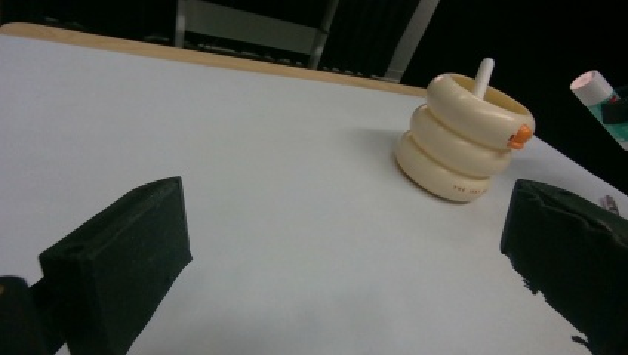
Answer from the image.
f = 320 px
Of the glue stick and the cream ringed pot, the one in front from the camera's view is the cream ringed pot.
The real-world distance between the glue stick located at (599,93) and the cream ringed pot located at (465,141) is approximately 0.172 m.
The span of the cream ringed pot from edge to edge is 0.099 m.
